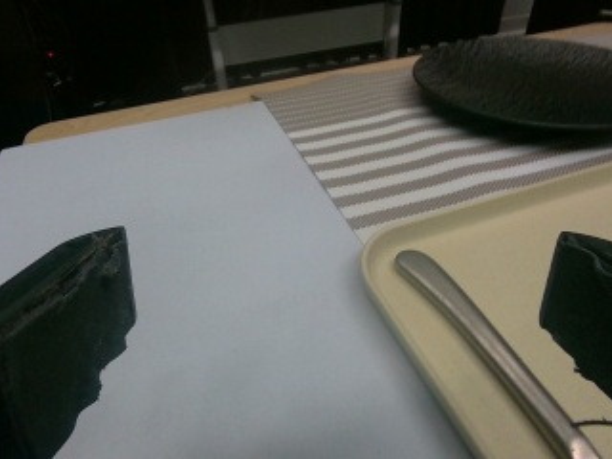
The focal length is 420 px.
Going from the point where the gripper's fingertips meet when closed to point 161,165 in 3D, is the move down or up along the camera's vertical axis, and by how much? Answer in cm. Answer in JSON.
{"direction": "up", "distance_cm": 5.7}

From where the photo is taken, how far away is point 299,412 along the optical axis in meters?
0.16

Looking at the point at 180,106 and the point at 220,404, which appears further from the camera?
the point at 180,106

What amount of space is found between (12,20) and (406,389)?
1.37 m

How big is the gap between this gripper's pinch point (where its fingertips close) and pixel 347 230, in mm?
133

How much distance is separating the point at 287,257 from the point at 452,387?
0.11 m

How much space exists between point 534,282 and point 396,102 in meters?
0.23

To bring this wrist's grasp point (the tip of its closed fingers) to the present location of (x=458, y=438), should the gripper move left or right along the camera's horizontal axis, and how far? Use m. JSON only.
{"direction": "right", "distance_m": 0.048}

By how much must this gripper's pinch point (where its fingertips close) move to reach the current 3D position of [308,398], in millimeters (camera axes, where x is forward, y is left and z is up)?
(53, 6, -61)

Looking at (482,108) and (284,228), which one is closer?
(284,228)

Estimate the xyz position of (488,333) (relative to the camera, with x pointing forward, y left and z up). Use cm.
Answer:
(18.1, -7.9, -4.5)

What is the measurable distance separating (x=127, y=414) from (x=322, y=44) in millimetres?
1808

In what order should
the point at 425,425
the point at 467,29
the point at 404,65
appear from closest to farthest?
the point at 425,425 < the point at 404,65 < the point at 467,29

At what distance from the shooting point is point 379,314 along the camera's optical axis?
0.650 ft

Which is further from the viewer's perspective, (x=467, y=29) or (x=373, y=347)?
(x=467, y=29)

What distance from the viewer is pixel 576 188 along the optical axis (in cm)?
25.7

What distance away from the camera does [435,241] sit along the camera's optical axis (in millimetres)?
230

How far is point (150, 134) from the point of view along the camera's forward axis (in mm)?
357

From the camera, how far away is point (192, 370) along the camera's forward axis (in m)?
0.18

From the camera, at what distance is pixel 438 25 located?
7.585ft

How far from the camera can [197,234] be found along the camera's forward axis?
250 millimetres

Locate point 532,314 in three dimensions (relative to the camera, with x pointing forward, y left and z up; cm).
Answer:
(19.0, -10.3, -3.9)

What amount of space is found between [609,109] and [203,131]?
0.33m

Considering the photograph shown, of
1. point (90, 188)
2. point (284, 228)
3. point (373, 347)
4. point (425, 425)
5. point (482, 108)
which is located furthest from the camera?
point (482, 108)

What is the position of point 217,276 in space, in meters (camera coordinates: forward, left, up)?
(0.222, 0.048, -0.025)

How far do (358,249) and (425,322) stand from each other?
5.9cm

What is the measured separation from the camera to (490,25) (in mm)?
2421
